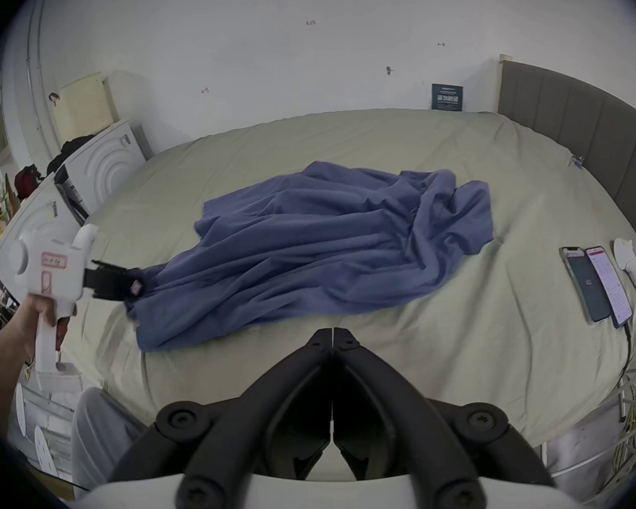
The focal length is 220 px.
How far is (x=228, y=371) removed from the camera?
8.66 inches

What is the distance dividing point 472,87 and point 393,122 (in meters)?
0.67

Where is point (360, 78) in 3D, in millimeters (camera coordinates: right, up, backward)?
(196, 848, -813)

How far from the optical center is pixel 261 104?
0.96 meters

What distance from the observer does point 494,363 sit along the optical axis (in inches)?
6.45

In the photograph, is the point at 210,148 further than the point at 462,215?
Yes

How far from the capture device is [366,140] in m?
0.54

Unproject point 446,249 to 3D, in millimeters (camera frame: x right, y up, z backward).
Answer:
(167, 5, -251)

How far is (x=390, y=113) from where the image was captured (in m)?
0.73

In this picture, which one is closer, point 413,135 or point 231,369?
point 231,369

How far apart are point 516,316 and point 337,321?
0.736 ft

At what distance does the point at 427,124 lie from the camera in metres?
0.59

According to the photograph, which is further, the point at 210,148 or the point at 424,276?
the point at 210,148

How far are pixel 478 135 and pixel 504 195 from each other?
0.34m

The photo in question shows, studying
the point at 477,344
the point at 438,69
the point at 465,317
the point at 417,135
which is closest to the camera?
the point at 477,344

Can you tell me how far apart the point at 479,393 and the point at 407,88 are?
47.18 inches

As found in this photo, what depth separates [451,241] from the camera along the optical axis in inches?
10.07

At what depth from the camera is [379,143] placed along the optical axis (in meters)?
0.52

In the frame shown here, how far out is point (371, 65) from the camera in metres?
0.75

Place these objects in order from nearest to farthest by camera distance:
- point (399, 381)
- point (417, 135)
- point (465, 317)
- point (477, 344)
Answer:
point (399, 381) → point (477, 344) → point (465, 317) → point (417, 135)

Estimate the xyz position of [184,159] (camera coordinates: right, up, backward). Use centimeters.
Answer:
(-58.4, 39.2, -76.9)

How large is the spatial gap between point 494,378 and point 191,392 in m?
0.34

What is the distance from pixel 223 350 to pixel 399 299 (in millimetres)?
219
